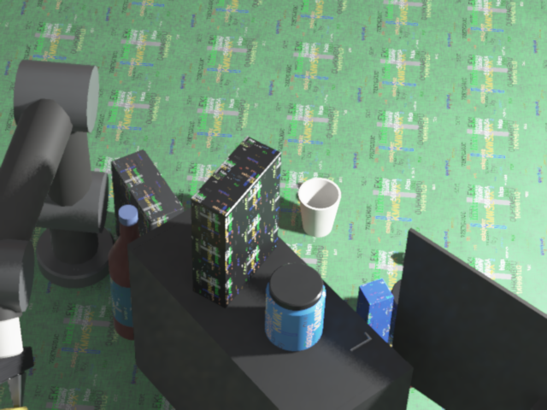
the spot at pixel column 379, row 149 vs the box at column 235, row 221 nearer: the box at column 235, row 221
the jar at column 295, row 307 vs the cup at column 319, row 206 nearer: the jar
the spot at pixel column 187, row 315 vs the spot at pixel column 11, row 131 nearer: the spot at pixel column 187, row 315
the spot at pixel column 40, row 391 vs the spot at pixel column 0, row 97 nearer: the spot at pixel column 40, row 391
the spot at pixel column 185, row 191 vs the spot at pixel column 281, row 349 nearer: the spot at pixel column 281, row 349
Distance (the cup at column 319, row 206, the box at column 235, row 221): 0.7 metres
